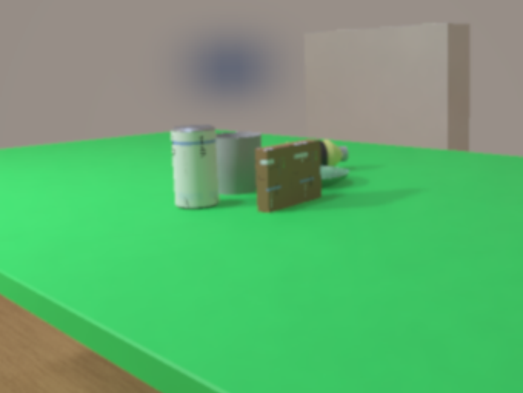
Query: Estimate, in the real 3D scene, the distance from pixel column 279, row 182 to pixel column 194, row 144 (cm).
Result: 13.7 cm
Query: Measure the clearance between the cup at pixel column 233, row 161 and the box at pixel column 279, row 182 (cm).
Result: 9.3 cm
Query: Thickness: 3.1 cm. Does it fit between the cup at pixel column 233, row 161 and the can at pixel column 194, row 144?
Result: yes
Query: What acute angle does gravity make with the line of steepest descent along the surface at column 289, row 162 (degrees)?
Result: 0 deg
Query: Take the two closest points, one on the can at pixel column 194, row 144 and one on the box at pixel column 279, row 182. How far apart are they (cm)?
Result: 7.8 cm
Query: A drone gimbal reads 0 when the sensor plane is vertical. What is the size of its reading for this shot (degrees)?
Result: 11 deg
